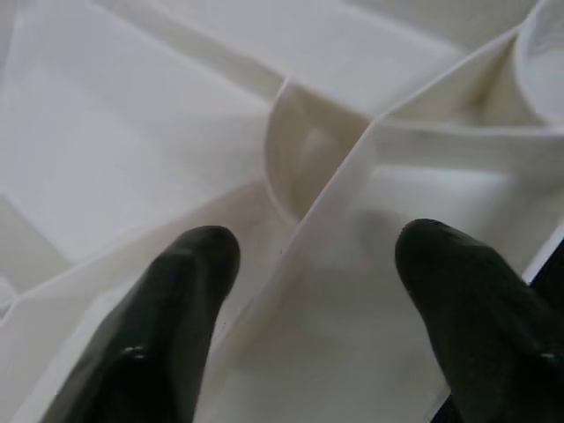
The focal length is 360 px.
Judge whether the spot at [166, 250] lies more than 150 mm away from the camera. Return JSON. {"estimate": false}
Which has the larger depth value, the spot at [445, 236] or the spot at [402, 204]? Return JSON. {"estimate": "spot at [402, 204]"}
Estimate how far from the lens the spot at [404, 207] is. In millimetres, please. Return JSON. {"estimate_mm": 124}
